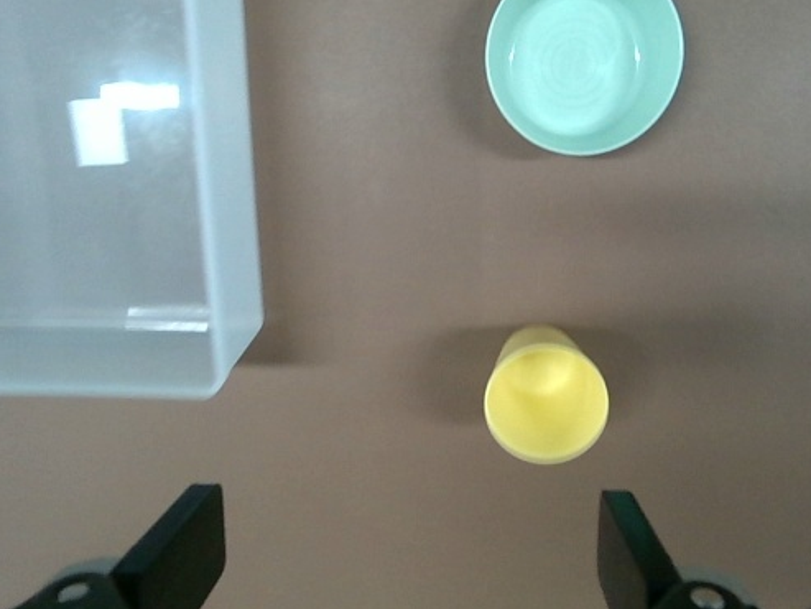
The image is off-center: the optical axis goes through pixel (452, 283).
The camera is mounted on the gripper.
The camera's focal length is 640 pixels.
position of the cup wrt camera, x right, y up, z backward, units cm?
6.7, -8.5, -46.2
